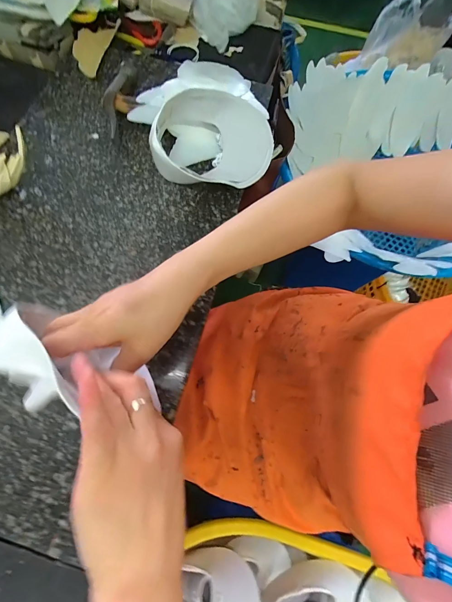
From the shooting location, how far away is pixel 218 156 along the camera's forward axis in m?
0.400

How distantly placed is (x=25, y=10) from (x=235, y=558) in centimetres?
90.5

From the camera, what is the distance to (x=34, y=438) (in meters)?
0.302

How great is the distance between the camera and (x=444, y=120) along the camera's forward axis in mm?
710

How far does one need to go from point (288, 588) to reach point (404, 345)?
0.503 metres

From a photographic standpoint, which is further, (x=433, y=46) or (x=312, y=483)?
(x=433, y=46)

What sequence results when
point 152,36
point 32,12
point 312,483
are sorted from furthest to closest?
1. point 152,36
2. point 32,12
3. point 312,483

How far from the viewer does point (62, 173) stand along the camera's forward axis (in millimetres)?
392

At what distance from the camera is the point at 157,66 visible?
462 millimetres

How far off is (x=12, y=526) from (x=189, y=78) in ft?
1.941

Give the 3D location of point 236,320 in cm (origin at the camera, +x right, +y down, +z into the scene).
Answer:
(1.5, 2.9, 48.6)

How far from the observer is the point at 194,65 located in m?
0.454

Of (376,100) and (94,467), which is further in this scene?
(376,100)

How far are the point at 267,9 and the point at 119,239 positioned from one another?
506mm

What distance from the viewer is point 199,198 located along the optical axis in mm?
395

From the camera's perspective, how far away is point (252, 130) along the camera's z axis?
1.303ft

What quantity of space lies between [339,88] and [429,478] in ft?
2.610

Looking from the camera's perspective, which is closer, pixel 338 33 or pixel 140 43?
pixel 140 43

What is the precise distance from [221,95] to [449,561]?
0.475 m

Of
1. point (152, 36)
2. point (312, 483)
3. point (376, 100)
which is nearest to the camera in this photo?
point (312, 483)

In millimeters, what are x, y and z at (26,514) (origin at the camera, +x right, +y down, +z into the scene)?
(-186, 198, 285)

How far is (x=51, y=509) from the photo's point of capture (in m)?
0.287

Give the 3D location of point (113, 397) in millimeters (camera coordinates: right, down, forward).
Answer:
(-79, 66, 209)
